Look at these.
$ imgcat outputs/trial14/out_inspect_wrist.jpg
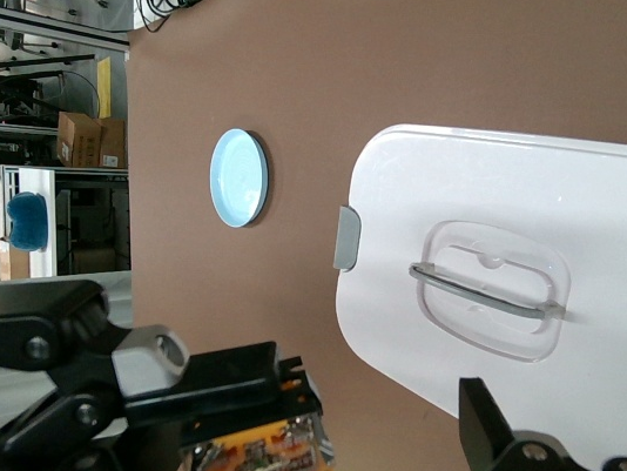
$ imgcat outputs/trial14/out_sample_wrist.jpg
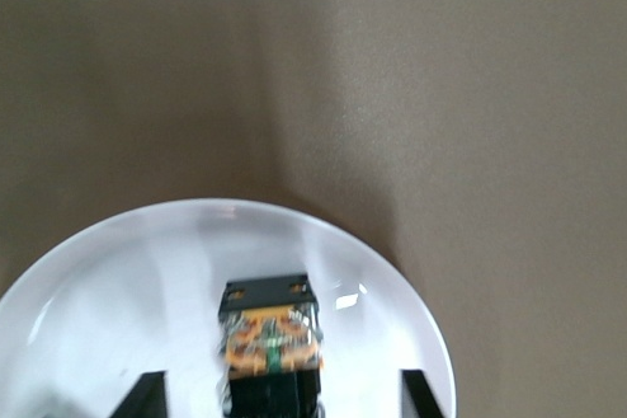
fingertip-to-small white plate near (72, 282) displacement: left by 3.1 inches, up by 1.2 inches and forward by 0.8 inches
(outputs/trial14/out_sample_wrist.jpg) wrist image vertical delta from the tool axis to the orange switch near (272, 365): up by 0.2 inches
